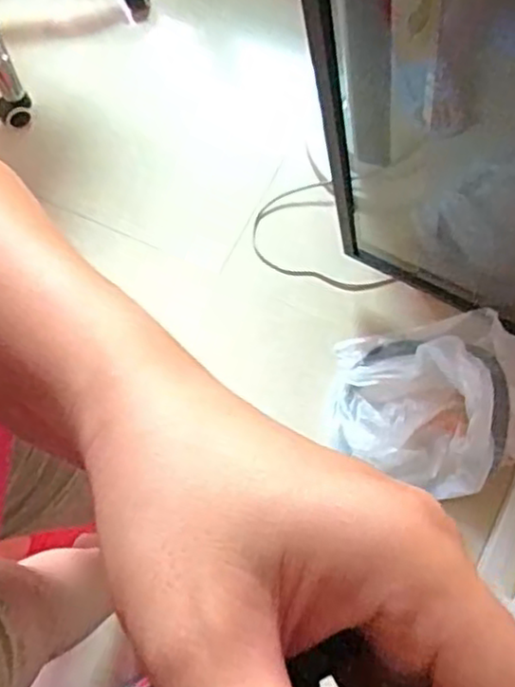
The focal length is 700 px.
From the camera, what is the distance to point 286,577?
125 millimetres

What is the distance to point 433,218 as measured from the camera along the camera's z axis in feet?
3.573

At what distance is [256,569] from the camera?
127mm

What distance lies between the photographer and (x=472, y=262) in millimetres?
1054

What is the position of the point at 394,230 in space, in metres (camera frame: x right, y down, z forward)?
(0.231, -0.183, 1.111)

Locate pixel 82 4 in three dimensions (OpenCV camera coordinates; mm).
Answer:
(-296, -609, 1317)

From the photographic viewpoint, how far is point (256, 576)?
0.127 metres

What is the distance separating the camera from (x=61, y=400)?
0.579ft

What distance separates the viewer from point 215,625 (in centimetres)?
12.4

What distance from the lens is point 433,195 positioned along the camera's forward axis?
1.091 m

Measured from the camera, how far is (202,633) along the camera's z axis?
0.124 metres

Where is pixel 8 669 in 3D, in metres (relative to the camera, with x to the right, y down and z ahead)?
(-0.178, 0.244, 0.564)
